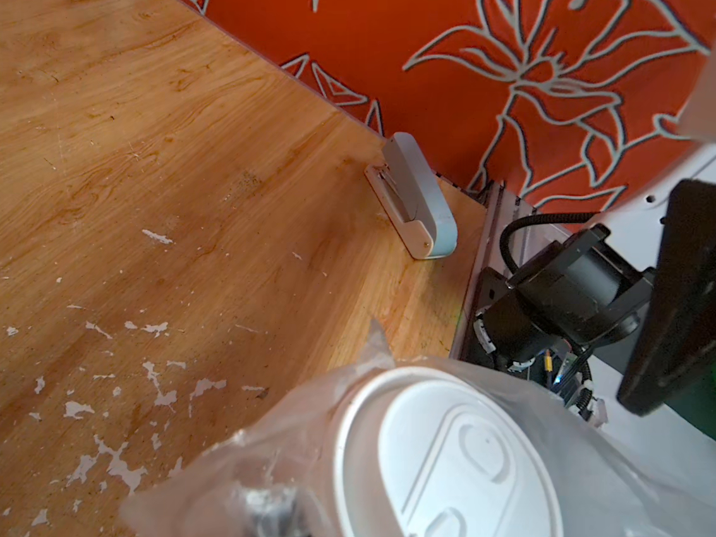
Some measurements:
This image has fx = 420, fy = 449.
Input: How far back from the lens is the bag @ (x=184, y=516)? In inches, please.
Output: 3.0 inches
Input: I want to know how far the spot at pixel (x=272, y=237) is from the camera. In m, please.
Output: 0.434 meters
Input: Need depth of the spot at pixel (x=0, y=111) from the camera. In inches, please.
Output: 14.0 inches
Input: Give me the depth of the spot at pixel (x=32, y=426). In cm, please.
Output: 23.4 centimeters
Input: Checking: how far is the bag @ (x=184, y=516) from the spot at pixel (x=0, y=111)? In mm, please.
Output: 460 millimeters
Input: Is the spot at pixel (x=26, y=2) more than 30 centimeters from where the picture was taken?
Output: yes
